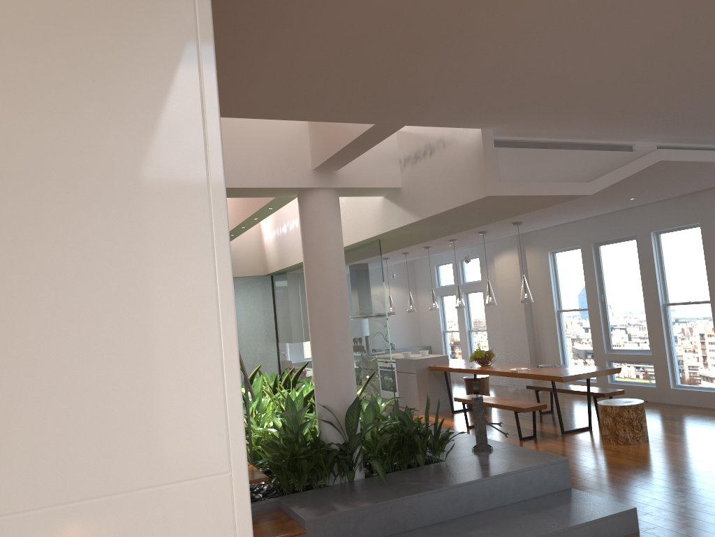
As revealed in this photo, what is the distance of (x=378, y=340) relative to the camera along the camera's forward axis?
5.92m

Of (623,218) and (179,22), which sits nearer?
(179,22)

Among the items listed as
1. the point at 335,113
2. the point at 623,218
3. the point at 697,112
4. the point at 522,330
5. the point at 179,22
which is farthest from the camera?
the point at 522,330

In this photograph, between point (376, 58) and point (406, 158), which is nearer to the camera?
point (376, 58)

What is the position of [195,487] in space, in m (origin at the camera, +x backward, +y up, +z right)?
(-1.09, -0.39, -0.29)

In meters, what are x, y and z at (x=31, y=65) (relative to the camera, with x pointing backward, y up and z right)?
(-1.06, 0.35, -0.56)

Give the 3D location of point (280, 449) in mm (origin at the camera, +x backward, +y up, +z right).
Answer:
(-4651, -1356, -580)

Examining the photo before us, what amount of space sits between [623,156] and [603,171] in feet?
0.82

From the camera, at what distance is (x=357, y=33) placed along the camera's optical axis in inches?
97.9

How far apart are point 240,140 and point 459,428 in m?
5.11

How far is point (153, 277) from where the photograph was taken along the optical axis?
1.10 m

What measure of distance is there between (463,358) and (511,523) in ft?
29.1

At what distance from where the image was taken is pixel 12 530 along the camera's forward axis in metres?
0.98

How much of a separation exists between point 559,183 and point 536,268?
21.8ft

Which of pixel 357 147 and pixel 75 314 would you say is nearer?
pixel 75 314

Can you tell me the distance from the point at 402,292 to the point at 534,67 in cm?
1136

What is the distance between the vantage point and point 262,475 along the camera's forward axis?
432 centimetres

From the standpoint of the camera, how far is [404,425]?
194 inches

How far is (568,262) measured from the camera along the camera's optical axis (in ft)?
33.1

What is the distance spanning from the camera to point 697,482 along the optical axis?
4.95 metres

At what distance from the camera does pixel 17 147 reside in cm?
104

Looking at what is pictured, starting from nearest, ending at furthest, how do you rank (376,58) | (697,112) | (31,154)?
(31,154)
(376,58)
(697,112)

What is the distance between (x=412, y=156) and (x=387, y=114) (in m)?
1.33
